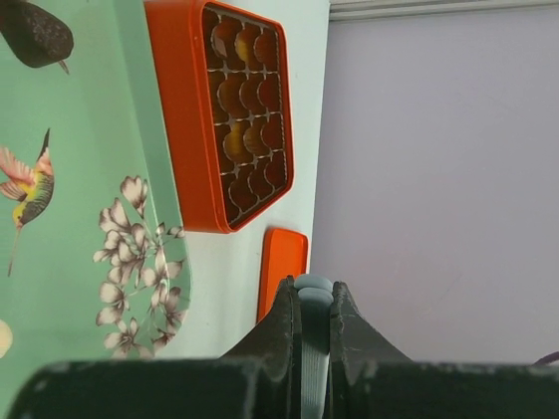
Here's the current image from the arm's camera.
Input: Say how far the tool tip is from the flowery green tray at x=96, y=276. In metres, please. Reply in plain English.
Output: The distance from the fingertips to the flowery green tray is 0.192 m.
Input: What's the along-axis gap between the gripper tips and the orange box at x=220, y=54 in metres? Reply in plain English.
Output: Depth-wise, along the approach, the orange box at x=220, y=54 lies in front of the fingers by 0.255 m.
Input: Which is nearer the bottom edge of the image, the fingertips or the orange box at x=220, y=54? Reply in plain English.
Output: The fingertips are closer to the bottom edge than the orange box at x=220, y=54.
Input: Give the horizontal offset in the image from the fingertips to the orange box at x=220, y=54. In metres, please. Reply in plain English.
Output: The lateral offset of the orange box at x=220, y=54 from the gripper fingertips is 0.085 m left.
